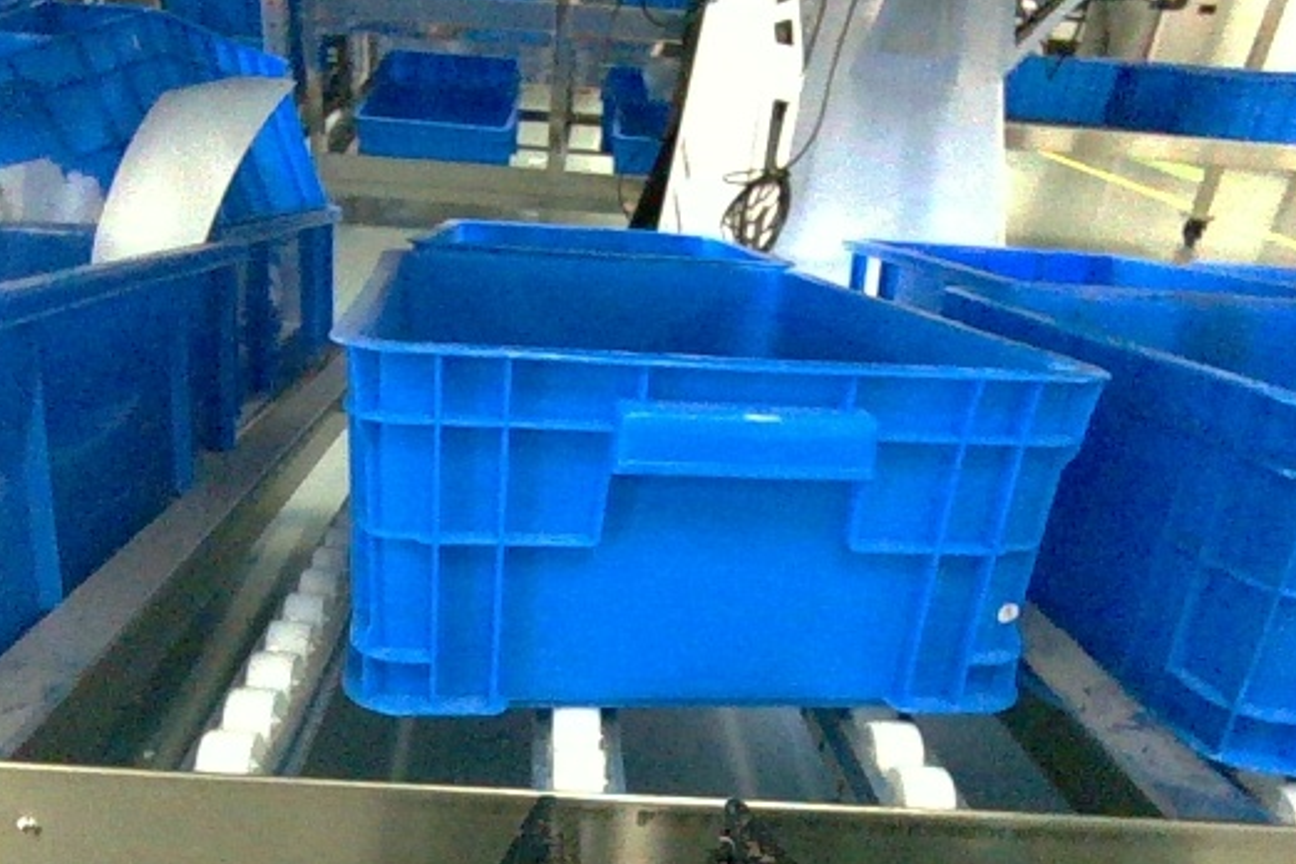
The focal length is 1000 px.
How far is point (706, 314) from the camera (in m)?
0.821
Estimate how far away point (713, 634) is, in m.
0.442
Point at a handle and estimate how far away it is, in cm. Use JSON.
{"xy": [664, 438], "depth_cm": 38.2}
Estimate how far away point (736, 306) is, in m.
0.813
